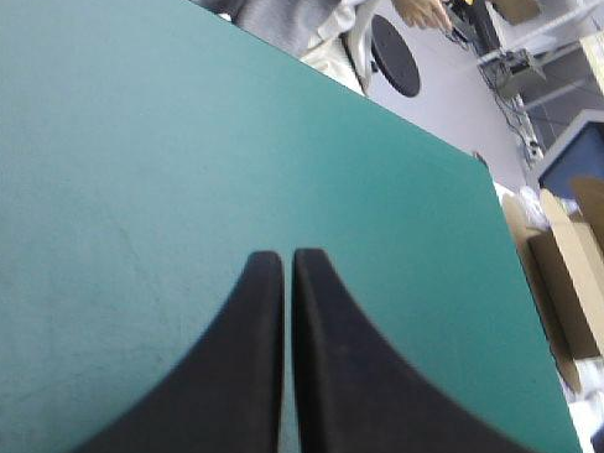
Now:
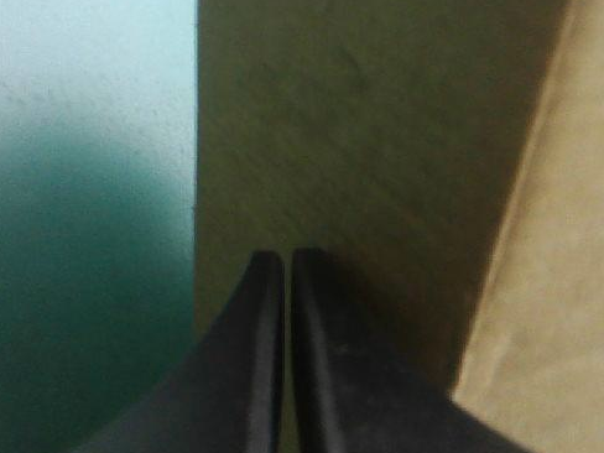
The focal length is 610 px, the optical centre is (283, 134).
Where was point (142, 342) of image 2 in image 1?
out of view
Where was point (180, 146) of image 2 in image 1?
hidden
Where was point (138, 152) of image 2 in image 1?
hidden
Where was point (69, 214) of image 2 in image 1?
hidden
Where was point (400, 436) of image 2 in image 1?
on the gripper
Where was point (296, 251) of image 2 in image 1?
on the gripper
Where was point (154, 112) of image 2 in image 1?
hidden
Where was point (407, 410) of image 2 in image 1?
on the gripper
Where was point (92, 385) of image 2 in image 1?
out of view
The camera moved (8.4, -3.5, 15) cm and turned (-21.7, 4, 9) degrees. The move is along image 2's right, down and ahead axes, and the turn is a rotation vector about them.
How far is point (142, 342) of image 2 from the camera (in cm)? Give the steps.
In image 1: out of view, so can't triangulate
Estimated depth ≈ 35.8 cm
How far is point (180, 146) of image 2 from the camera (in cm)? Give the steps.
In image 1: hidden, so can't triangulate
Estimated depth ≈ 42.5 cm
